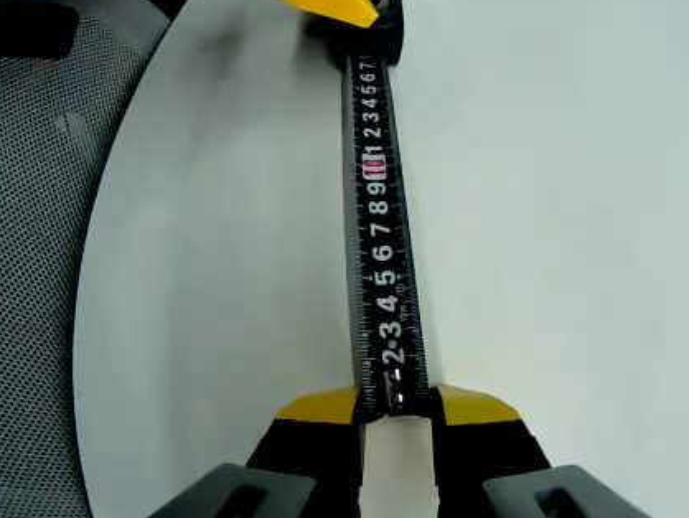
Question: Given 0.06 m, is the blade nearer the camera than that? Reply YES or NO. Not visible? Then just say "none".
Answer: NO.

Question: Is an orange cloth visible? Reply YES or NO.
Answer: NO.

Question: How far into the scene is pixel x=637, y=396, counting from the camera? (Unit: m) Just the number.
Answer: 0.11

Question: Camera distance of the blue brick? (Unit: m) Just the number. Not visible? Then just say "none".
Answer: none

